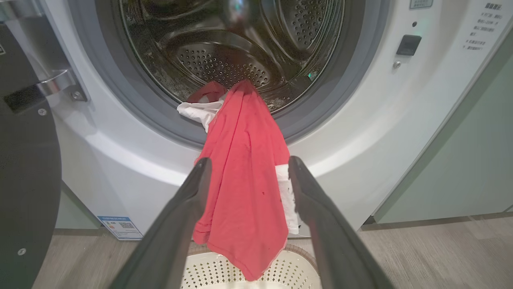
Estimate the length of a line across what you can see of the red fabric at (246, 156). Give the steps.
True size ≈ 31.1 cm
Edges: (237, 267), (252, 85)
Size in pixels = √((252 − 237)² + (267 − 85)²) = 183 px
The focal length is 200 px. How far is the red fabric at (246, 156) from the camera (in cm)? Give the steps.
Depth = focal length × true size ÷ size in pixels = 200 × 31.1 ÷ 183 = 34.0 cm
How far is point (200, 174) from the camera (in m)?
0.094
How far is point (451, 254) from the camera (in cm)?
49.7
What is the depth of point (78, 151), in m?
0.277
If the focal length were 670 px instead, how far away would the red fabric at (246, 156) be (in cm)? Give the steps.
Depth = focal length × true size ÷ size in pixels = 670 × 31.1 ÷ 183 = 113.9 cm
